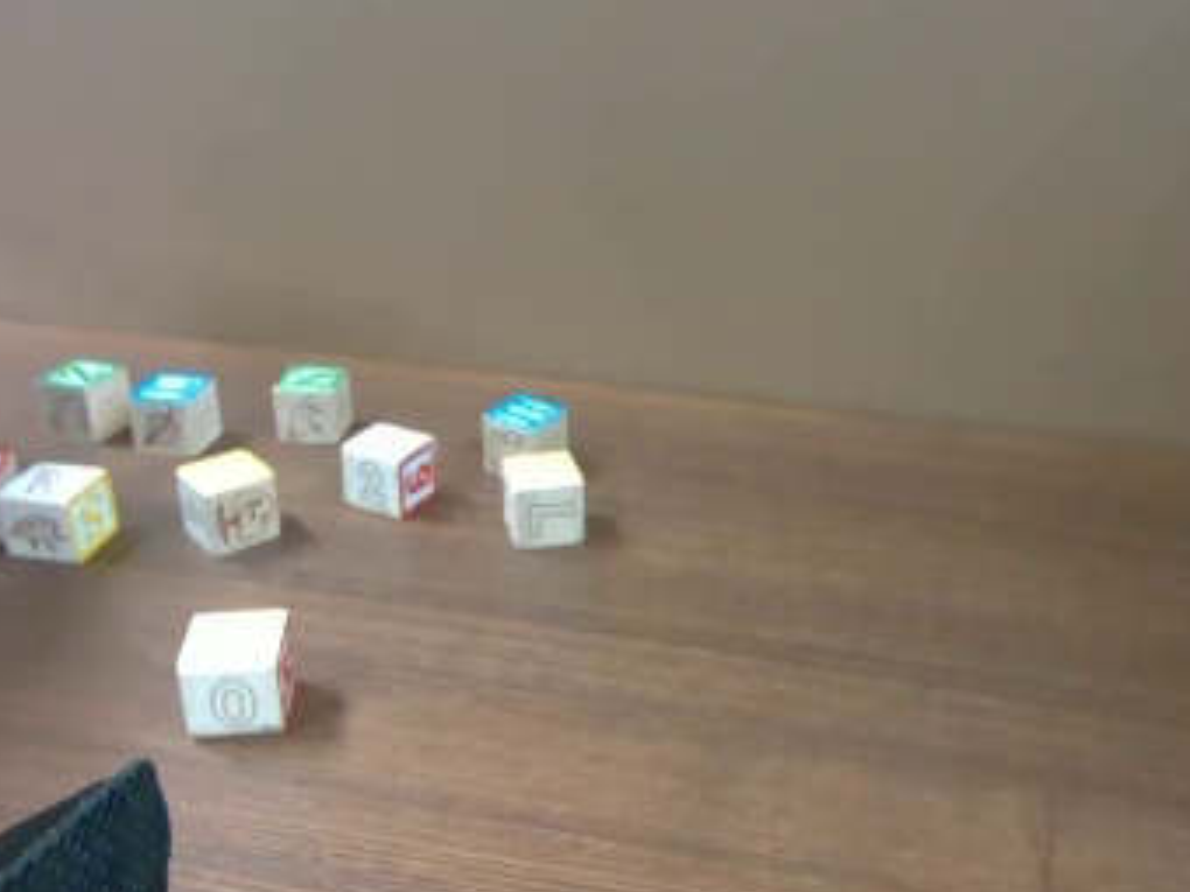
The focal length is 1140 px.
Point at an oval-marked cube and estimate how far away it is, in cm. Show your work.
Pixel: (54, 512)
Edges: (57, 463), (57, 557)
Apparent size = 557 - 463 = 94 px
Physical size ≈ 3.8 cm
Depth = focal length · physical size / apparent size = 1140 · 3.8 / 94 = 46.1 cm
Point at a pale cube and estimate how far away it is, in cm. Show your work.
Pixel: (232, 662)
Edges: (231, 615), (239, 734)
Apparent size = √((239 - 231)² + (734 - 615)²) = 119 px
Physical size ≈ 3.8 cm
Depth = focal length · physical size / apparent size = 1140 · 3.8 / 119 = 36.4 cm
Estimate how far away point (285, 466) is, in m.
0.540
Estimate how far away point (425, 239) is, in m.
0.634
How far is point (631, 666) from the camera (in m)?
0.416
